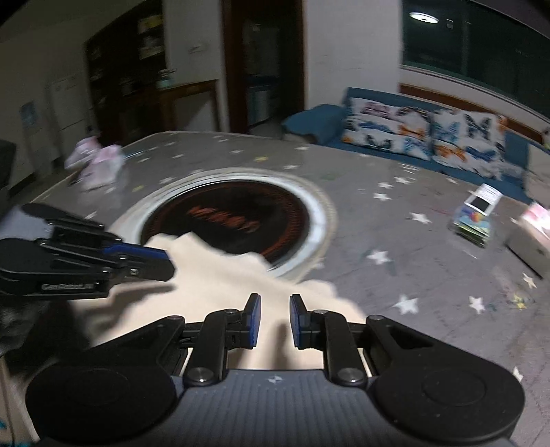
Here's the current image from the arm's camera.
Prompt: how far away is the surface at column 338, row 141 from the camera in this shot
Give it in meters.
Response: 1.556m

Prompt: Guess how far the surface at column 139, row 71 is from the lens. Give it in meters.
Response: 2.571m

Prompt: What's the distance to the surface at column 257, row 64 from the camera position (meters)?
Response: 3.339m

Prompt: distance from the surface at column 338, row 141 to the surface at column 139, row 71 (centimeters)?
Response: 296.5cm

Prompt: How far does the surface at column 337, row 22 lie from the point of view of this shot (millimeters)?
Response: 1449mm

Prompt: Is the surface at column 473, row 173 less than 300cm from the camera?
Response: Yes

